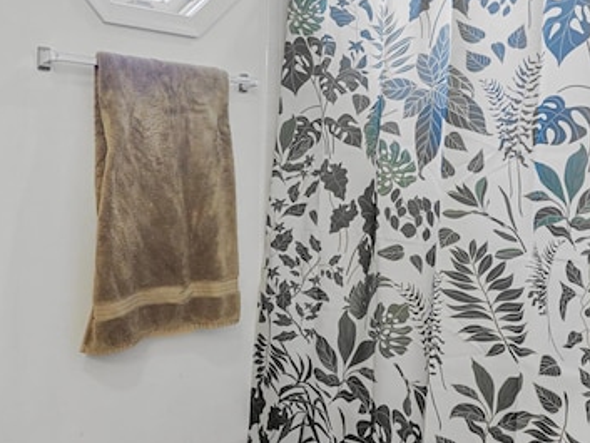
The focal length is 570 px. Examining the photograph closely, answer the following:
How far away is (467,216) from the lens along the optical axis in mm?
1393

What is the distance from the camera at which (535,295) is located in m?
1.28

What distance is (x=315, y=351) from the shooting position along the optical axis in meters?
1.81

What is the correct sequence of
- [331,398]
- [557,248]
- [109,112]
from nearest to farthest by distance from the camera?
1. [557,248]
2. [109,112]
3. [331,398]

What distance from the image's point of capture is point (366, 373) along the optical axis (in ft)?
5.60

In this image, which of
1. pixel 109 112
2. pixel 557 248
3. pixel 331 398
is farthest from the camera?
pixel 331 398

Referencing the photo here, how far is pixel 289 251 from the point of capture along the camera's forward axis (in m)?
1.85

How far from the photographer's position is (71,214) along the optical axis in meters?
1.50

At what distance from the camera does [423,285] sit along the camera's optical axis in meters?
1.53

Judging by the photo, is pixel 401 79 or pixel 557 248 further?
pixel 401 79

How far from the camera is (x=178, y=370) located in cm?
175

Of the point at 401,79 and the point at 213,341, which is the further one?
the point at 213,341

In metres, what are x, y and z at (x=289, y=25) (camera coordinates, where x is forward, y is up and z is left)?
(1.81, 0.64, 0.02)

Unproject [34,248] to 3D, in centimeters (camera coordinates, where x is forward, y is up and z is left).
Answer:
(146, -6, 66)

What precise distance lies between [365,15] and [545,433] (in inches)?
46.4

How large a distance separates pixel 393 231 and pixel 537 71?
561 mm

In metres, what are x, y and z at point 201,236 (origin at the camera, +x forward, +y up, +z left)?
(1.67, -0.04, 0.27)

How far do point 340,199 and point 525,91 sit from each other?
0.64m

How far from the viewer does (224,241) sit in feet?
5.63

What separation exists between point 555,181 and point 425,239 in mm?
388

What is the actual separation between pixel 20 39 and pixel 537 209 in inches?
50.7

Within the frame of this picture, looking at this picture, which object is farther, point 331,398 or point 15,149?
point 331,398

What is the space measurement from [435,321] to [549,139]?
526 millimetres
